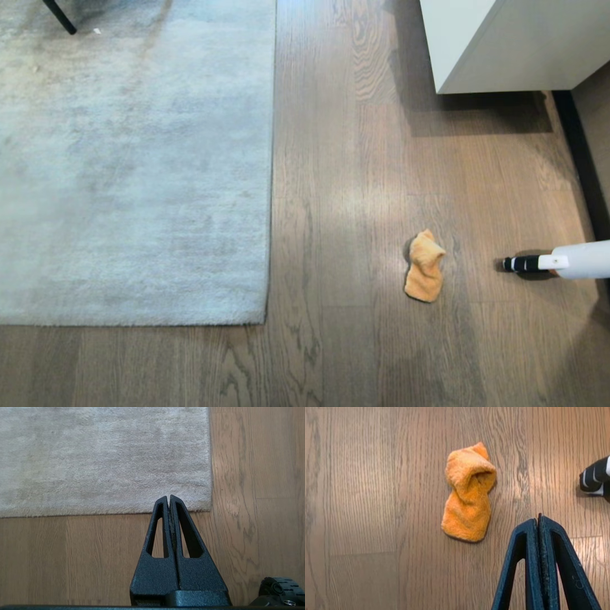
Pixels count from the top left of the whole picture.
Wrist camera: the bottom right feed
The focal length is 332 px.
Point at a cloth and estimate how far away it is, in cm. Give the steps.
Pixel: (468, 491)
Opposite edges: (466, 541), (473, 446)
Apparent size = √((473 − 466)² + (541 − 446)²) = 95 px
Physical size ≈ 17.6 cm
Distance from the camera = focal length × physical size ÷ apparent size = 332 × 17.6 ÷ 95 = 61.5 cm
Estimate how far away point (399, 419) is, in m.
0.650
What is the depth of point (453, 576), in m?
0.604
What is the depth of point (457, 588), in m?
0.600
